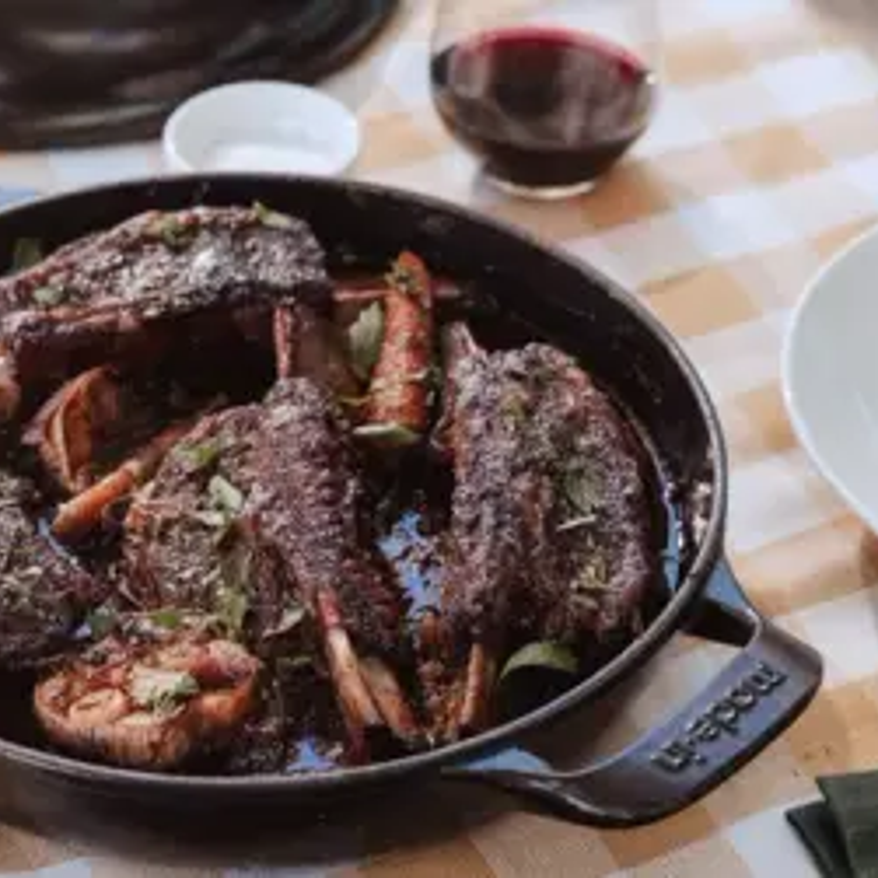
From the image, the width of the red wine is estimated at 3.5in.
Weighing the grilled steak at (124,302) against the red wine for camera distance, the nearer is the grilled steak.
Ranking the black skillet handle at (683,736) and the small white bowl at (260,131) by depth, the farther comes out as the small white bowl.
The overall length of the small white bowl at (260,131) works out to 3.2in.
